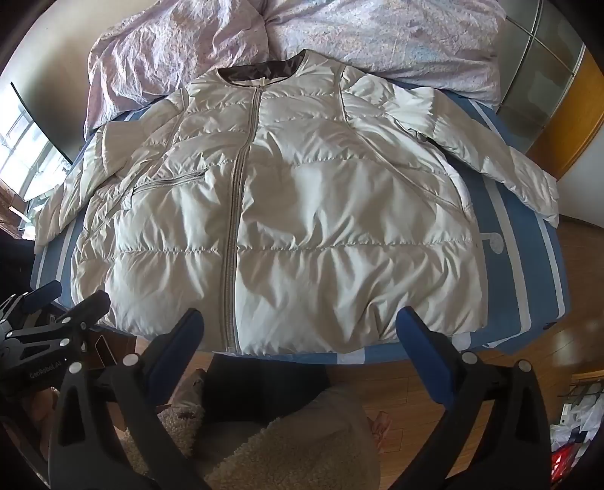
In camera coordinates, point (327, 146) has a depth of 244 millimeters.
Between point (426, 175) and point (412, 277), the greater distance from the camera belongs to point (426, 175).
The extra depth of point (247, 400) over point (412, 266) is 166 millimeters.
